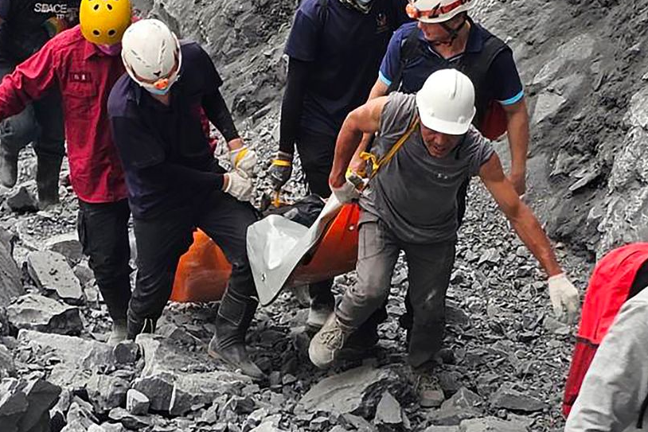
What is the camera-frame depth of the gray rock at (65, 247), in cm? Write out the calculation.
Edges: (42, 247), (82, 247)
True size parallel to the image plane: about 28.6 cm
Size in pixels = 82 - 42 = 40 px
Focal length: about 1180 px
Distance = focal length * true size / size in pixels = 1180 * 28.6 / 40 = 843.7 cm
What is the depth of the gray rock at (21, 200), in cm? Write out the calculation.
Edges: (4, 201), (37, 201)
True size parallel to the image plane: about 26.2 cm
Size in pixels = 37 - 4 = 33 px
Distance = focal length * true size / size in pixels = 1180 * 26.2 / 33 = 936.8 cm
